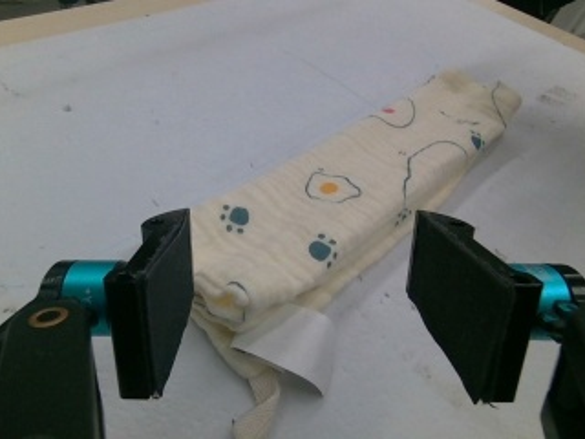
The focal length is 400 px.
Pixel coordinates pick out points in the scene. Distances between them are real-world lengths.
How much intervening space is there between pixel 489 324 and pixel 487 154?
0.876 feet

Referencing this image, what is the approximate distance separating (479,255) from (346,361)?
113mm

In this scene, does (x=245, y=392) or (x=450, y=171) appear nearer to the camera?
(x=245, y=392)

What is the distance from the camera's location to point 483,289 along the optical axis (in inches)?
3.05

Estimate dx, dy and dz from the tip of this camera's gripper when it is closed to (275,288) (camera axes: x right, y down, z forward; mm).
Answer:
(-8, 20, 45)

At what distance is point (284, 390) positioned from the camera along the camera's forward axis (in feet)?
0.541

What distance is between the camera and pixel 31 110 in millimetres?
241

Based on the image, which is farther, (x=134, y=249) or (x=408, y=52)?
(x=408, y=52)

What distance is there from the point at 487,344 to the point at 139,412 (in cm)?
12.9

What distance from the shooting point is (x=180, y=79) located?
29.4cm

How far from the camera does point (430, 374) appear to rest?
18.4 centimetres

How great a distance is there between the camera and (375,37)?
407mm

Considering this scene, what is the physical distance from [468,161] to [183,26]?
264 millimetres

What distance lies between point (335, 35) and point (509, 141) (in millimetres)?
188

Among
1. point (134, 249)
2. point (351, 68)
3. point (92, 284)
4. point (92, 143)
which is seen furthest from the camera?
point (351, 68)

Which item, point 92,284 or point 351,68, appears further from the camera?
point 351,68

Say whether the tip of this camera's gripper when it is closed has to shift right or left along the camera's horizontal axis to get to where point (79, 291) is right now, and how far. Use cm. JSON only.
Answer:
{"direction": "left", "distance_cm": 4.2}

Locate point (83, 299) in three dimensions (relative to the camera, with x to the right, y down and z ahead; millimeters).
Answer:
(-39, 15, 71)

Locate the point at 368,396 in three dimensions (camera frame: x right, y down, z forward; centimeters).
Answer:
(3.2, 7.5, 17.1)

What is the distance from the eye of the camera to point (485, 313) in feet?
0.250

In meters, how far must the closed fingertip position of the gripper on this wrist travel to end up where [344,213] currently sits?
0.092

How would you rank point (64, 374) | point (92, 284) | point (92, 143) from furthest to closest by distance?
point (92, 143) → point (92, 284) → point (64, 374)

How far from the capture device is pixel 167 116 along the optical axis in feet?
0.866

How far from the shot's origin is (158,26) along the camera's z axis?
1.114ft

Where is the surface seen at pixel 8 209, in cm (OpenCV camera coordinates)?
(-14.6, -0.5, 19.2)

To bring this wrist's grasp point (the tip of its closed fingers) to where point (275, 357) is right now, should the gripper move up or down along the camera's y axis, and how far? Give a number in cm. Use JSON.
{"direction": "down", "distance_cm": 4.8}

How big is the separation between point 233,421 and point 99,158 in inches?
6.48
